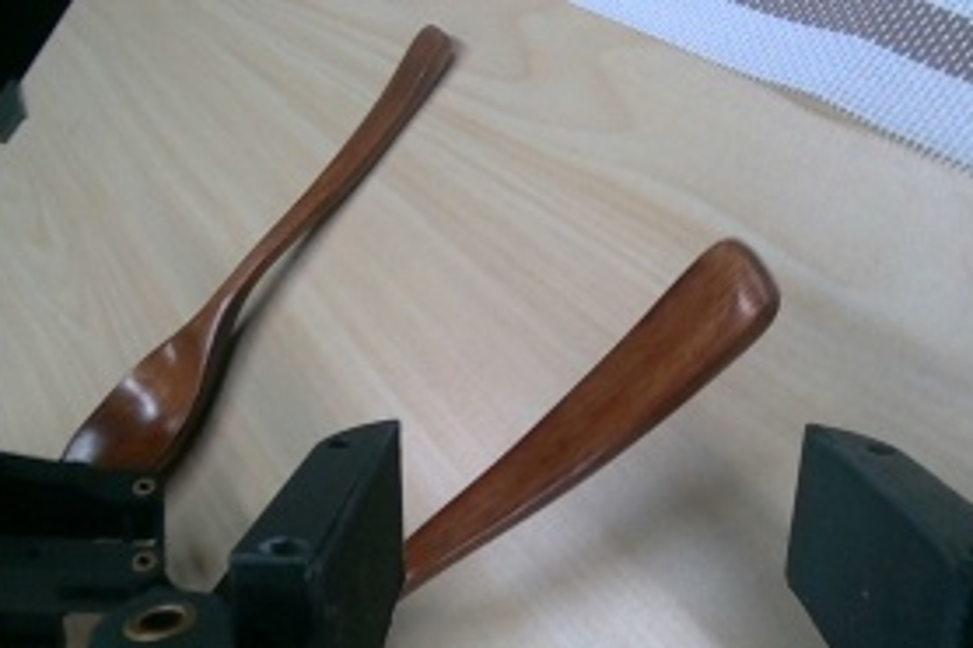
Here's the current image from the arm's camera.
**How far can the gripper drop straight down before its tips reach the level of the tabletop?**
The drop is 4.4 cm.

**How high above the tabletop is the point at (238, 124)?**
It's 0.0 cm up.

